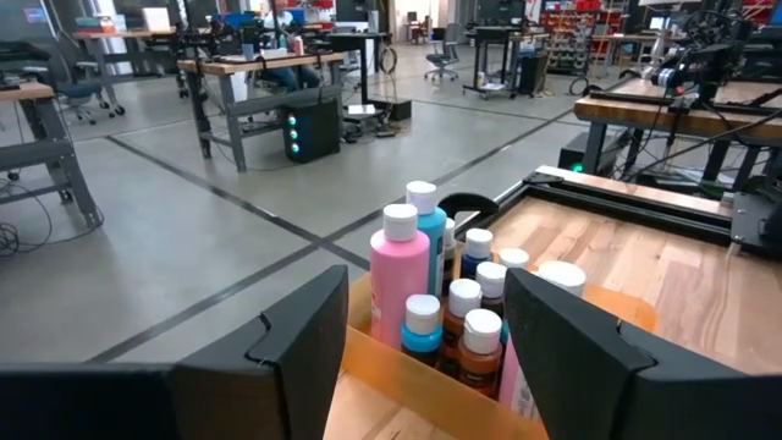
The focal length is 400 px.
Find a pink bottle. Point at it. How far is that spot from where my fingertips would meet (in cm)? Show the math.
Where the fingertips would meet: pixel (430, 292), depth ≈ 11.0 cm
Pink bottle: pixel (400, 242), depth ≈ 31.6 cm
Forward = object depth − fingertip depth = 31.6 − 11.0 = 20.6 cm
Right of the fingertips ≈ -0.5 cm
Down from the fingertips ≈ -0.4 cm
Straight-line distance = √(forward² + right² + down²) = √(20.6² + (-0.5)² + (-0.4)²) = 20.6 cm
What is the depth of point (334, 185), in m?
2.938
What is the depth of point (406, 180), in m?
3.001
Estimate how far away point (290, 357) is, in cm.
6.4
